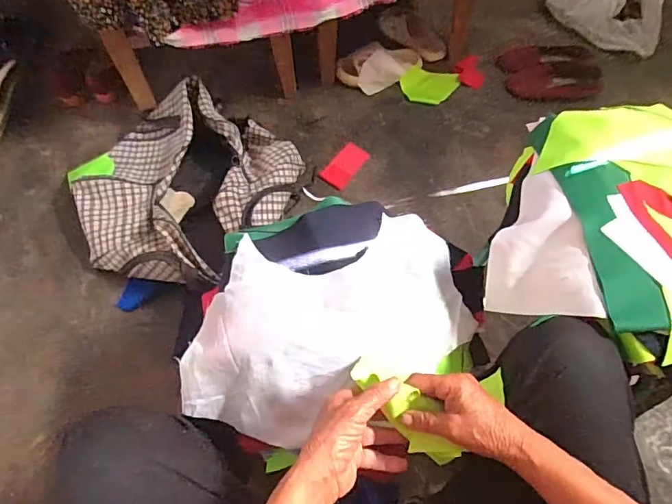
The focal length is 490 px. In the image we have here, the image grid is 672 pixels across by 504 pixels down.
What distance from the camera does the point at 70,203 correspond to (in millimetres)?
1097

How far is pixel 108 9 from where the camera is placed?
0.901 m

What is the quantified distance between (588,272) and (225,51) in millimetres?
907

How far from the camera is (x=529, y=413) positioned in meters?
0.515

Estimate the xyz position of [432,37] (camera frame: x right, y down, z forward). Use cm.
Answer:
(26.3, -58.7, 133.3)

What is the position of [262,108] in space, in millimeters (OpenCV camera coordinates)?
(-177, -349, 1186)

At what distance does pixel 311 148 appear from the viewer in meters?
1.196

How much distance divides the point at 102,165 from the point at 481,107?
0.966 metres

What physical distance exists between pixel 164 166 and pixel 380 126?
0.535 metres

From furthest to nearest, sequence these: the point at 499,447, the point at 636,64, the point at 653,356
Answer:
the point at 636,64, the point at 653,356, the point at 499,447

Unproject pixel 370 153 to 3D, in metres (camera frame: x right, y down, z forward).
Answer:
(0.085, -0.242, 1.199)

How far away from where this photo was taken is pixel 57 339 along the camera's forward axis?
969mm

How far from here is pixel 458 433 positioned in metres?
0.454

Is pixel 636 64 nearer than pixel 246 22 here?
No

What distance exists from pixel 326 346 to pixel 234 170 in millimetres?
592

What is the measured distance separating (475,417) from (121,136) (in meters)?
1.058

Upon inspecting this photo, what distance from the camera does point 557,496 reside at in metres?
0.410

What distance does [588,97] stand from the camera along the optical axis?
1.279 meters

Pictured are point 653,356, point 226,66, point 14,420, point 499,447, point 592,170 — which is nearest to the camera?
point 499,447

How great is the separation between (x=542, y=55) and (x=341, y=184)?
2.135ft

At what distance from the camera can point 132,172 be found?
1.083 meters

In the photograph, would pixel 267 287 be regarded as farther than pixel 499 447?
Yes
